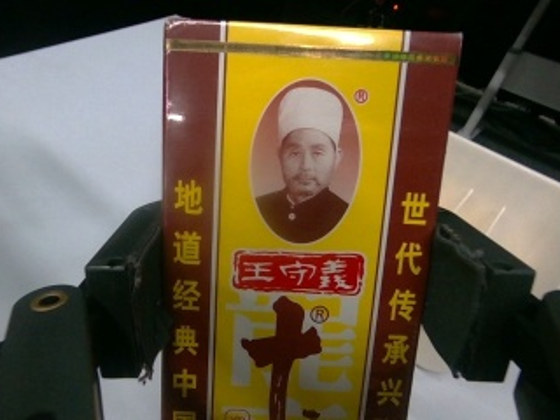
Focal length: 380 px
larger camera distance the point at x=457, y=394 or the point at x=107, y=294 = The point at x=457, y=394.
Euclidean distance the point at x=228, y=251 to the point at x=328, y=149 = 1.0 inches.
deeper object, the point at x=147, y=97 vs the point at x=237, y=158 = The point at x=147, y=97.
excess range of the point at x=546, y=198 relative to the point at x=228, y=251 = 8.4 inches.
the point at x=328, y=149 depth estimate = 2.8 inches.
